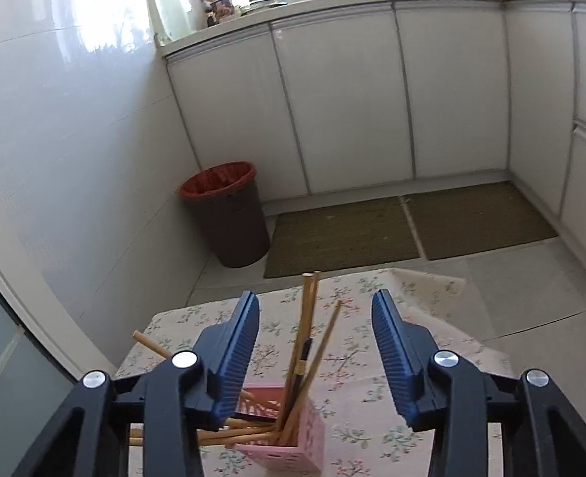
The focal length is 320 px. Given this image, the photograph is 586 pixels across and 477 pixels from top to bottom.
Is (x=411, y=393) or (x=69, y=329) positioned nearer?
(x=411, y=393)

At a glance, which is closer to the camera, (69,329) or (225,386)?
(225,386)

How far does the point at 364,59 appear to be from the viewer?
879 millimetres

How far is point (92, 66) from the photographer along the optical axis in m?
0.604

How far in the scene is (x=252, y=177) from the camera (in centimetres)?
97.1

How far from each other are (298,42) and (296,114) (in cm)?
25.0

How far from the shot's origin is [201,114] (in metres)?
1.053

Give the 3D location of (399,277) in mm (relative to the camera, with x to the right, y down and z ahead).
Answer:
(183, 68, 521)

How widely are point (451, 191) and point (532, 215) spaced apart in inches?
13.83

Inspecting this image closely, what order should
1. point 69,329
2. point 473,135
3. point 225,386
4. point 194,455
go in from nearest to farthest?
point 194,455
point 225,386
point 69,329
point 473,135

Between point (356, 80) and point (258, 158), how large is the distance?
447 millimetres

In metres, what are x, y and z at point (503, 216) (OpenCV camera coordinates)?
(0.736, -0.068, 0.931)

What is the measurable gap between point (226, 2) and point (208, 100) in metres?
0.711

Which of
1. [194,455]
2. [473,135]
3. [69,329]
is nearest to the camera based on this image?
[194,455]

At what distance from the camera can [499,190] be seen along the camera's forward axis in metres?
1.050

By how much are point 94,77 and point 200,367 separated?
0.852 meters

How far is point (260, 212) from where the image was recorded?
1.062 m

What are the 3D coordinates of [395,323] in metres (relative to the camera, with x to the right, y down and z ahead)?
(0.032, 0.027, 0.093)

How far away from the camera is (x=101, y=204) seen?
669 millimetres

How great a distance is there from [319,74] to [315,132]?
20.8 centimetres

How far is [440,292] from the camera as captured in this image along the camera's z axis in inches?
20.58

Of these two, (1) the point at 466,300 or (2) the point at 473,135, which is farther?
(2) the point at 473,135

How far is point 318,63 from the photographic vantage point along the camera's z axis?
90.6 cm
